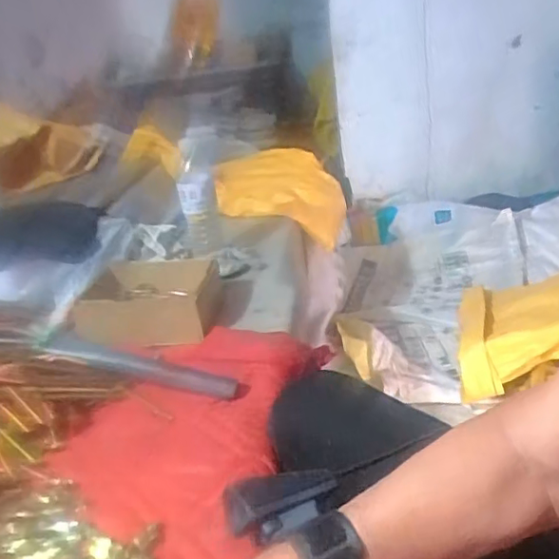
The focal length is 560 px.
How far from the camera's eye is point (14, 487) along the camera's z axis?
20.97 inches

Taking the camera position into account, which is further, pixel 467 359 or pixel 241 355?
pixel 467 359

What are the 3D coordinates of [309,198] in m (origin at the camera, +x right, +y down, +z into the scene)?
(0.069, -0.188, 1.289)

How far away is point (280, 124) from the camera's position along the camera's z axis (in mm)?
2684

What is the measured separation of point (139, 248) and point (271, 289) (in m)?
0.257

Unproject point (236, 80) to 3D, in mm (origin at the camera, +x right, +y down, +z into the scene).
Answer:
(-172, -790, 2205)

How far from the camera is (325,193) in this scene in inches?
52.63

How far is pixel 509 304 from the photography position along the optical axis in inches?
48.45

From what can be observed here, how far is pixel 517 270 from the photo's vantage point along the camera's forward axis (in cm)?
166.1

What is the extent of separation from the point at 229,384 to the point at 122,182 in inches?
38.06

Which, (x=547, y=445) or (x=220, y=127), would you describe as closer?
(x=547, y=445)

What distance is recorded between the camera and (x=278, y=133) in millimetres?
2733

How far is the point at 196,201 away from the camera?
0.938m

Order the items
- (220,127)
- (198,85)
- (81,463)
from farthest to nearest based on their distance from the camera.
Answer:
1. (220,127)
2. (198,85)
3. (81,463)

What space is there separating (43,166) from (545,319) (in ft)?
4.187

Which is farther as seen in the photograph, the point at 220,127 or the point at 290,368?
the point at 220,127

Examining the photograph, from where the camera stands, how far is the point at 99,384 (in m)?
0.662

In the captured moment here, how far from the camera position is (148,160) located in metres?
1.333

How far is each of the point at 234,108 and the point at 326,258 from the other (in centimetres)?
143.0

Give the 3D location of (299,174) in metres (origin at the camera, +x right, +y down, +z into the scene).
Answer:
(0.050, -0.258, 1.367)

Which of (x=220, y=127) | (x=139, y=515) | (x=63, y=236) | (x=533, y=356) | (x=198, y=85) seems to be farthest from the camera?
(x=220, y=127)

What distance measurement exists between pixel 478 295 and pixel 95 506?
3.439ft

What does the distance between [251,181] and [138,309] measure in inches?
25.35
